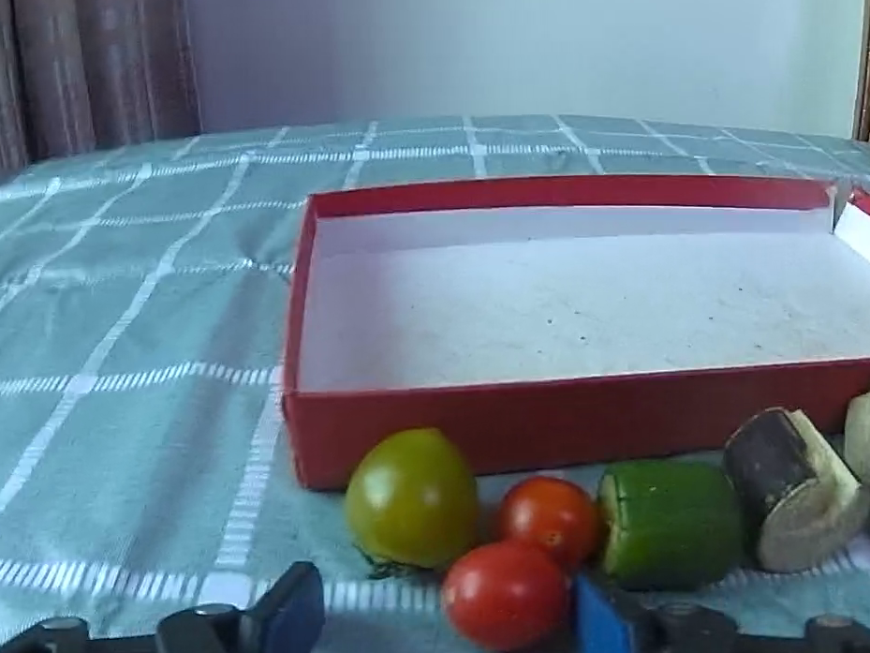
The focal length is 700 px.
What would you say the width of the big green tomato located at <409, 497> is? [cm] about 3.2 cm
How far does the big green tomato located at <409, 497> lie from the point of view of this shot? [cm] about 16.5 cm
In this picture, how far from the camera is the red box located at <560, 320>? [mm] about 283 mm
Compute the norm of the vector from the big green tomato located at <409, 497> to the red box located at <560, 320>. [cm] about 14.2 cm
